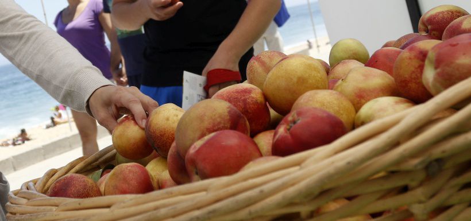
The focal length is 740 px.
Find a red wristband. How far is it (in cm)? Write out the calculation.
Location: (221, 77)
Edge pixels: (206, 80), (240, 73)
Size in the image = sqrt((240 - 206)^2 + (80 - 73)^2) = 35 px
Physical size: about 5.9 cm
Depth = focal length * physical size / size in the image = 740 * 5.9 / 35 = 124.7 cm
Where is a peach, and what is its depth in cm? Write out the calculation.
Location: (220, 154)
Edge pixels: (186, 165), (255, 143)
Size in the image = sqrt((255 - 186)^2 + (165 - 143)^2) = 72 px
Physical size: about 7.7 cm
Depth = focal length * physical size / size in the image = 740 * 7.7 / 72 = 79.1 cm
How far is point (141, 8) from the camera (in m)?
1.334
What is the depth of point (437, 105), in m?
0.689
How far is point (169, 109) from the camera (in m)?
0.933
